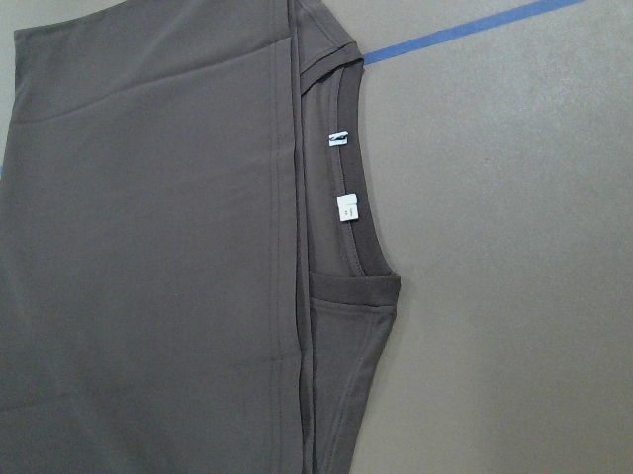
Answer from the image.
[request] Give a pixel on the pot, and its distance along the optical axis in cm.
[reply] I can't find the pot in this picture.
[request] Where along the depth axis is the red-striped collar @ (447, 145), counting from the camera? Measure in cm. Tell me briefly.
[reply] I don't see any red-striped collar in this image.
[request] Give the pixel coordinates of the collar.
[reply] (347, 227)
